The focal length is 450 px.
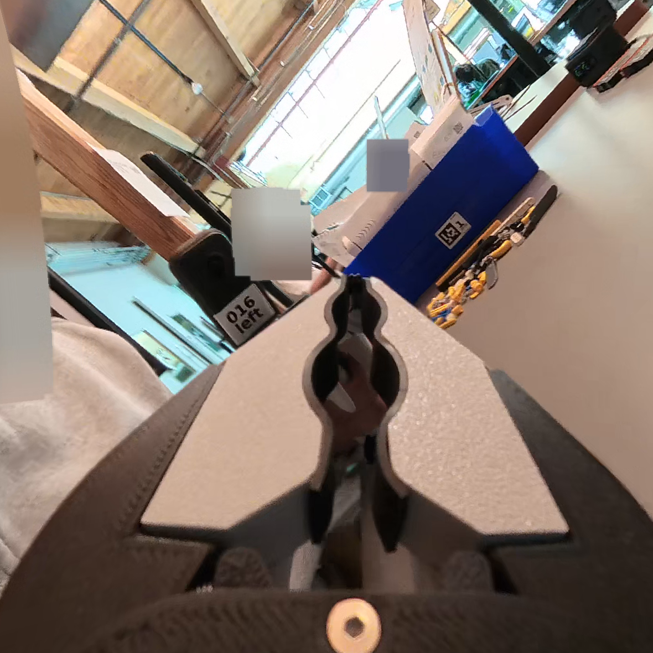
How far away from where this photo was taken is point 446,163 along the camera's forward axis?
0.55m

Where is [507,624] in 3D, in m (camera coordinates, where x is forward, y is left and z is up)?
(0.050, -0.021, -0.034)

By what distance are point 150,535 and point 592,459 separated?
0.230 feet

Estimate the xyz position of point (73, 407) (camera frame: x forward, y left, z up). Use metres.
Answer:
(0.310, 0.166, -0.053)

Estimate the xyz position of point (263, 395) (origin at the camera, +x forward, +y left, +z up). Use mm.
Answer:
(88, 12, -13)

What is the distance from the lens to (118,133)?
4.67 meters

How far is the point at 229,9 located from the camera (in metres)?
4.75

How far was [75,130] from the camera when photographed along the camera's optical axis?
6.534 ft

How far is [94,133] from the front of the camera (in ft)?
14.19

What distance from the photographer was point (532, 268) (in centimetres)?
34.8

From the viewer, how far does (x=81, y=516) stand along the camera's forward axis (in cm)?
6.9

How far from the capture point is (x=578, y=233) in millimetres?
319

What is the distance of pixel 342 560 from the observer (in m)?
0.28
